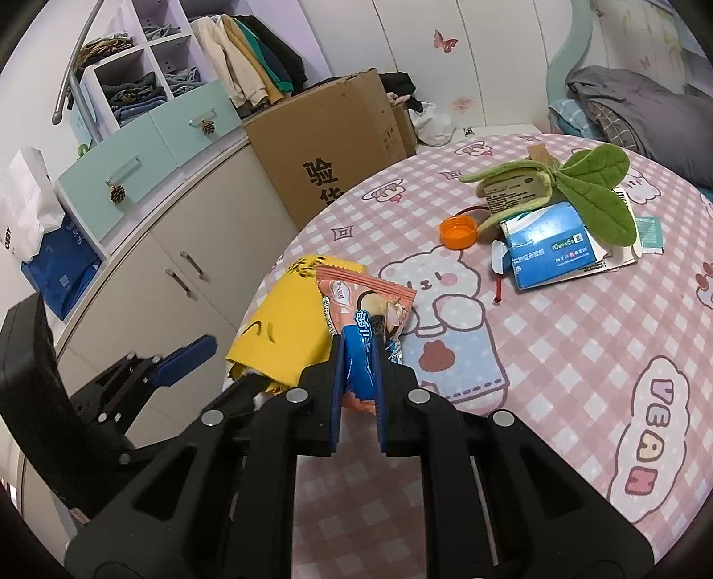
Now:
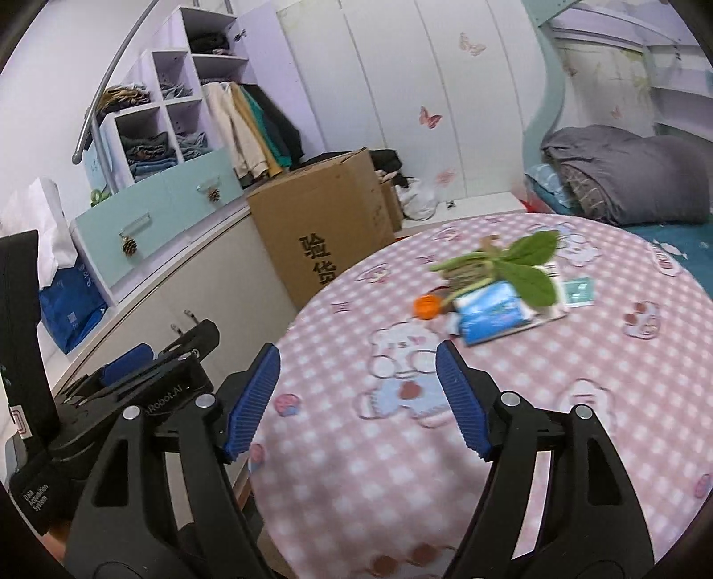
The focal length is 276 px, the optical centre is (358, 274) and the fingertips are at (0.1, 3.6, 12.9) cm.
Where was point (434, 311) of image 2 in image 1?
[468, 238]
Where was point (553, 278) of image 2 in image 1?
[627, 208]
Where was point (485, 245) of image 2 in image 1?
[537, 153]
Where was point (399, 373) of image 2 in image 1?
[421, 328]
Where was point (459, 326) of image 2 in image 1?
[508, 261]
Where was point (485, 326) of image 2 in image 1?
[543, 264]
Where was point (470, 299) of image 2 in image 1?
[521, 224]
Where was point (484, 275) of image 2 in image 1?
[536, 194]
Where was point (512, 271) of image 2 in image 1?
[578, 190]
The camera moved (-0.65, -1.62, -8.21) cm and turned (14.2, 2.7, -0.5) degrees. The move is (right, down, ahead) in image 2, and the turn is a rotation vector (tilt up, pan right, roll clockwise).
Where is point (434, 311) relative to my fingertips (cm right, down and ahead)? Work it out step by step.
In image 1: (468, 238)
Lens distortion: too large to triangulate
Depth by eye ≈ 28.0 cm
Right of the camera ≈ 8.0 cm
Down from the camera ≈ 3.9 cm
From the fingertips = (right, down, depth) − fingertips = (8.0, 3.9, 28.0) − (0.1, 3.6, 12.9) = (7.9, 0.3, 15.1) cm
Between the fingers? no
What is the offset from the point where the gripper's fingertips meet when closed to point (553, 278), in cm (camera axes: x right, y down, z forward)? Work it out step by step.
In image 1: (627, 208)
Lens distortion: too large to triangulate
Depth by eye ≈ 22.0 cm
Right of the camera ≈ 19.0 cm
Down from the camera ≈ 0.4 cm
From the fingertips = (right, down, depth) − fingertips = (19.0, 0.4, 22.0) − (0.1, 3.6, 12.9) = (18.9, -3.2, 9.1) cm
Between the fingers? no
